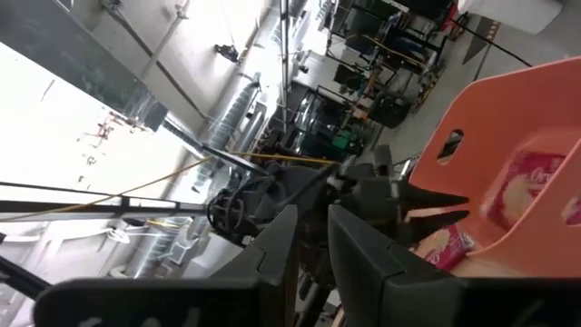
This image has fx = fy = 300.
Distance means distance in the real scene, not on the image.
Q: What is the direct line distance between the point at (476, 274) and the point at (119, 272)?
A: The vector from the point at (476, 274) to the point at (119, 272) has a length of 4.87 meters.
Q: What is the direct line distance between the point at (461, 123) and the point at (163, 69)?
A: The vector from the point at (461, 123) to the point at (163, 69) has a length of 3.55 meters.
Q: What is the direct line distance between the point at (59, 244) and the point at (98, 249)?
A: The vector from the point at (59, 244) to the point at (98, 249) has a length of 0.94 meters.
Q: closer to camera: the point at (98, 249) or the point at (476, 274)?
A: Of the point at (98, 249) and the point at (476, 274), nearest the camera position is the point at (476, 274).
Q: The point at (266, 135) and the point at (119, 272): which one is nearer to the camera?
A: Comparing the point at (266, 135) with the point at (119, 272), the nearer to the camera is the point at (119, 272).
Q: The point at (163, 69) and the point at (59, 244): which one is nearer to the camera?
A: The nearer to the camera, of the point at (163, 69) and the point at (59, 244), is the point at (59, 244).
Q: How far away from the viewer does the point at (461, 123) sit?
A: The distance between the lens and the point at (461, 123) is 0.45 meters.
